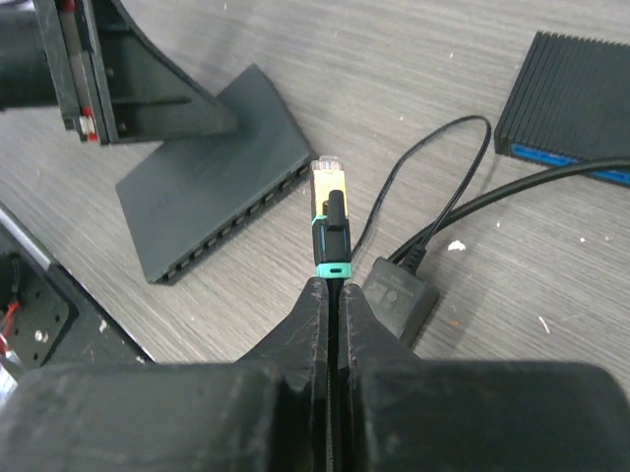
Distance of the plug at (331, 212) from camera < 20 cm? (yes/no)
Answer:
yes
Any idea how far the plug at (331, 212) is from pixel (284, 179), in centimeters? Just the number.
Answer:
16.0
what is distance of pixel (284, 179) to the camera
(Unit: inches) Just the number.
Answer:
11.6
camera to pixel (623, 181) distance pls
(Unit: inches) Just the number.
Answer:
8.2
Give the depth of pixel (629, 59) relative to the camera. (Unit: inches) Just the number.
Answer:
8.1
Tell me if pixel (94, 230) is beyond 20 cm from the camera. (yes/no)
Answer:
yes
